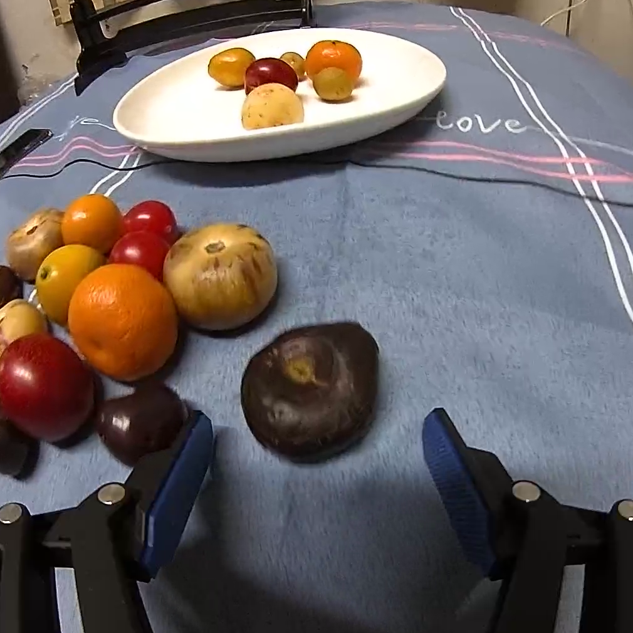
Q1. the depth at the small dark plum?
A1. About 107 mm.

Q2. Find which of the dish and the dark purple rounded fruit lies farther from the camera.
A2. The dish.

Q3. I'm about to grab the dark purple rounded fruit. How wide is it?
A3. About 42 mm.

